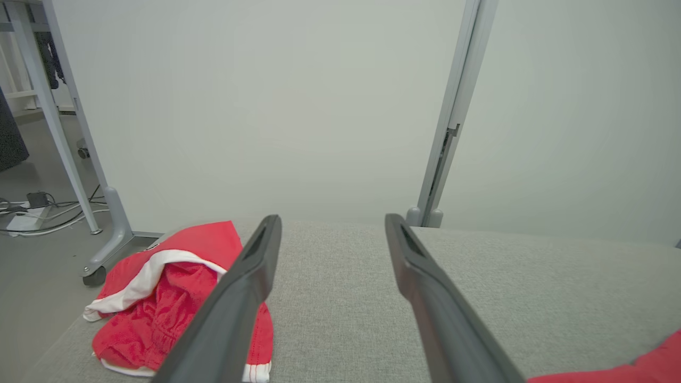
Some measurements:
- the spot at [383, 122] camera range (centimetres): 70
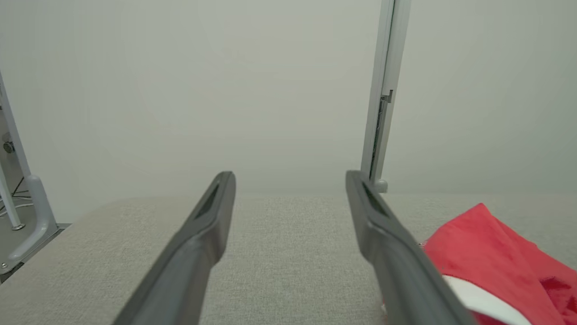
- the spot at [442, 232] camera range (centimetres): 24
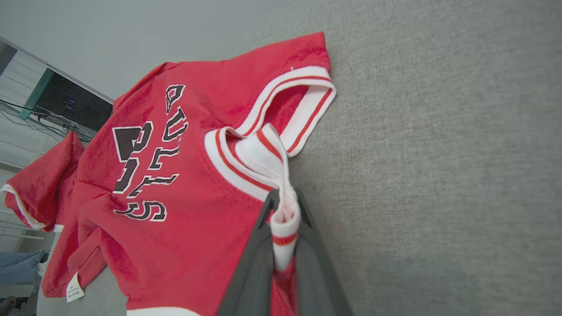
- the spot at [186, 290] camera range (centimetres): 13
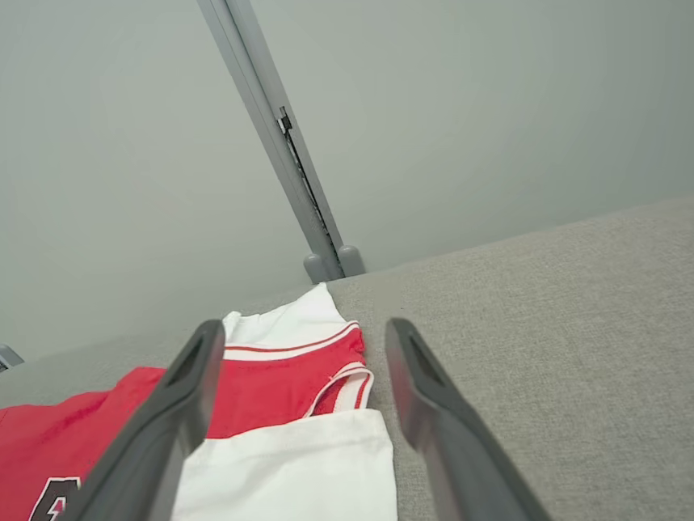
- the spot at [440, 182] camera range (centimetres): 68
